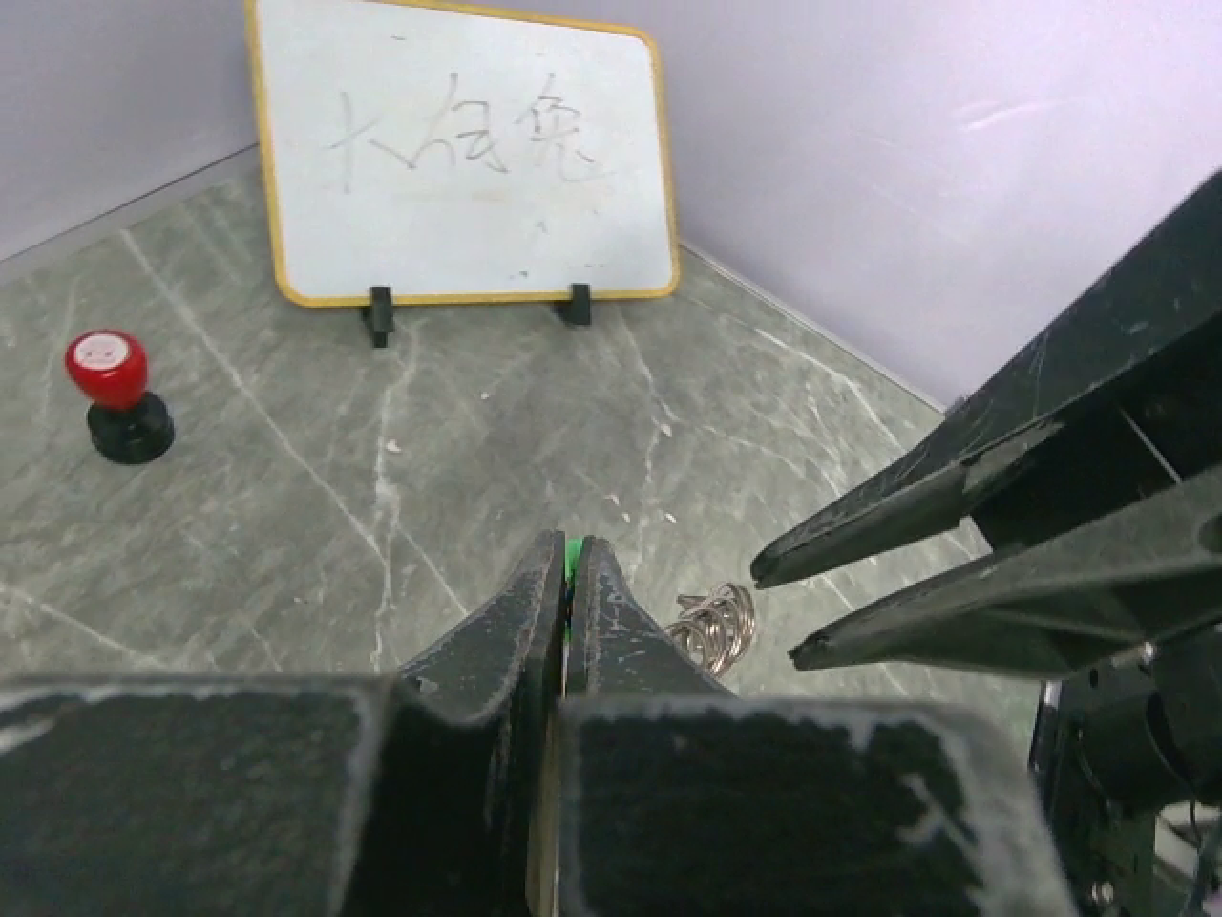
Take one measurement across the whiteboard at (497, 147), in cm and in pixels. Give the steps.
Physical size ≈ 29.6 cm
Endpoints: (262, 153), (664, 144)
Apparent size = √((664 - 262)² + (153 - 144)²) = 402 px
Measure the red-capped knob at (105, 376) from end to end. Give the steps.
Physical size ≈ 3.9 cm
Endpoints: (105, 331), (105, 407)
Apparent size = 407 - 331 = 76 px
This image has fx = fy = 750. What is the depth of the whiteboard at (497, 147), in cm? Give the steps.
Distance from the camera = focal length × physical size / apparent size = 750 × 29.6 / 402 = 55.2 cm
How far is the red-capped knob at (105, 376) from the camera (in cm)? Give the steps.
Distance from the camera = focal length × physical size / apparent size = 750 × 3.9 / 76 = 38.5 cm
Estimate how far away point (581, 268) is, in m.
0.567
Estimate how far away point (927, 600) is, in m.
0.145
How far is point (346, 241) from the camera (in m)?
0.498
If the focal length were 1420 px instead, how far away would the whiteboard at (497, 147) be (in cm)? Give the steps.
Distance from the camera = focal length × physical size / apparent size = 1420 × 29.6 / 402 = 104.6 cm
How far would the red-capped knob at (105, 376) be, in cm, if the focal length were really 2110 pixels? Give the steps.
Distance from the camera = focal length × physical size / apparent size = 2110 × 3.9 / 76 = 108.3 cm
